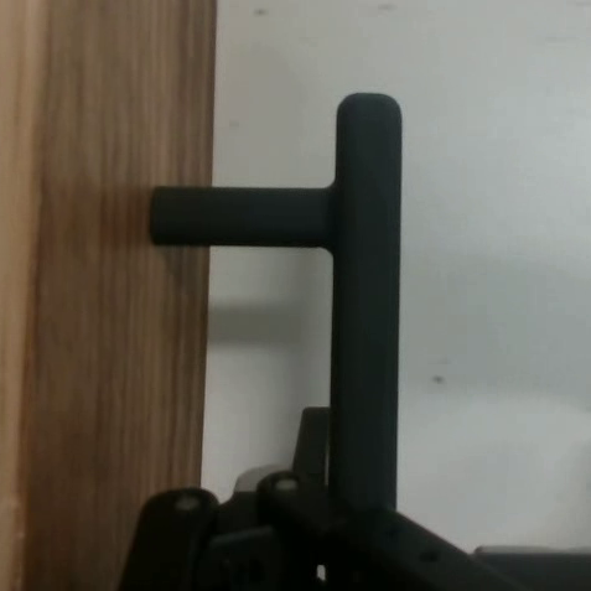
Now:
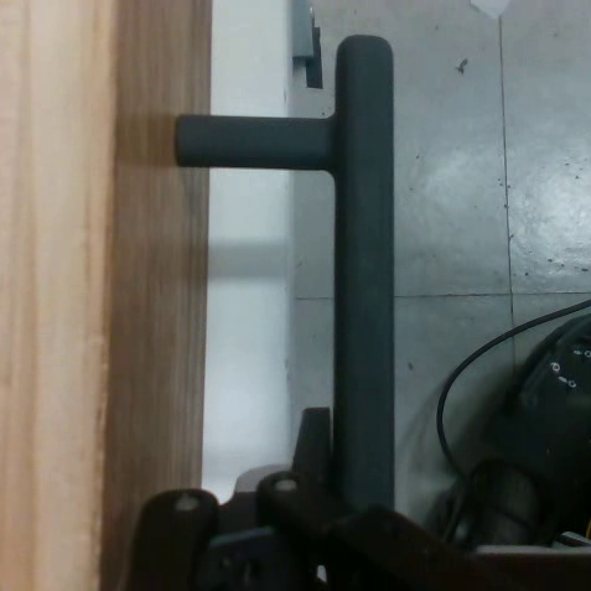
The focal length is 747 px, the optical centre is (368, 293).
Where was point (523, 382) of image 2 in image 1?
out of view
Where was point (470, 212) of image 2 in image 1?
out of view
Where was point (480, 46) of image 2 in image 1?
out of view
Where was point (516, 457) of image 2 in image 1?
out of view
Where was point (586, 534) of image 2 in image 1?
out of view
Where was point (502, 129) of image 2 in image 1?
out of view
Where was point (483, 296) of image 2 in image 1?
out of view
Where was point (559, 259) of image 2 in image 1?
out of view
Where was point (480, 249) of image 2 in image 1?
out of view
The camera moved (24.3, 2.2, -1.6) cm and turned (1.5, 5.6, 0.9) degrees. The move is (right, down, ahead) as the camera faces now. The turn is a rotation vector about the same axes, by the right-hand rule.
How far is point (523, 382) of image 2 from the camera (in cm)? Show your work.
In image 1: out of view, so can't triangulate
Depth by eye ≈ 66.8 cm
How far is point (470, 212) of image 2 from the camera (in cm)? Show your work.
In image 1: out of view, so can't triangulate
Depth by eye ≈ 88.3 cm
